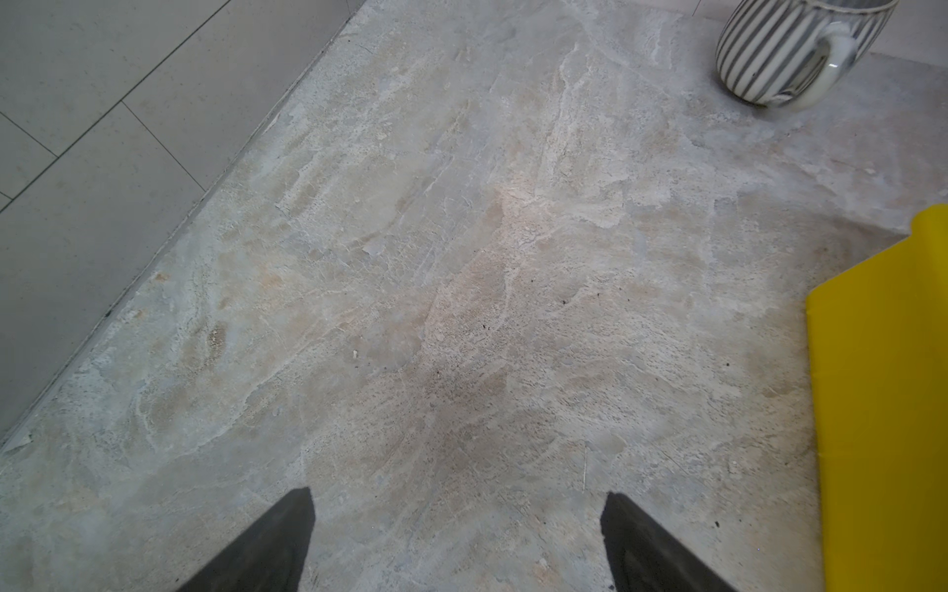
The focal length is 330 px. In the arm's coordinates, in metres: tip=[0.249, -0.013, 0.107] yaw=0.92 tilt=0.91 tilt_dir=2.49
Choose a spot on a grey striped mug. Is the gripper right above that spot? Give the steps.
Grey striped mug: at (791, 46)
Where the gripper would land: (458, 486)
Offset right in the image ≈ 0.253 m
Offset up in the image ≈ 0.280 m
Image right, in the arm's axes = (cos(yaw), sin(yaw)) = (cos(0.92), sin(0.92)) = (0.606, 0.796)
Image up, in the arm's axes = (-sin(yaw), cos(yaw)) = (-0.796, 0.606)
Move = offset right · image right + offset up · image up = 0.253 · (0.606, 0.796) + 0.280 · (-0.796, 0.606) = (-0.070, 0.371) m
New position = tip + move = (0.249, -0.013) + (-0.070, 0.371) = (0.179, 0.358) m
Distance to move = √((-0.070)² + 0.371²) = 0.378 m
Lined up (within 0.02 m)? 0.378 ≥ 0.02, so no
